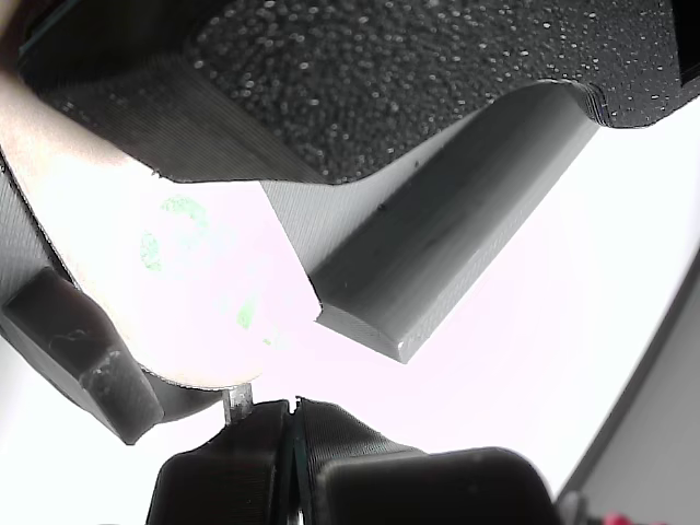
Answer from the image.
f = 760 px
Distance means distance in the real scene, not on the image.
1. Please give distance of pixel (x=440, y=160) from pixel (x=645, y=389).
61.5cm
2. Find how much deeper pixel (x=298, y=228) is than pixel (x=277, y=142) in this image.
5.8cm
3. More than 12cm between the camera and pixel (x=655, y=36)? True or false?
False
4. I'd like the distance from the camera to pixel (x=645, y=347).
62.7cm
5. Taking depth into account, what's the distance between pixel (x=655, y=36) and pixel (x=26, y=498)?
16.3cm
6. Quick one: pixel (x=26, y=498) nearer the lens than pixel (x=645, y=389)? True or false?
True
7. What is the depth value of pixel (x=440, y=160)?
15.2cm
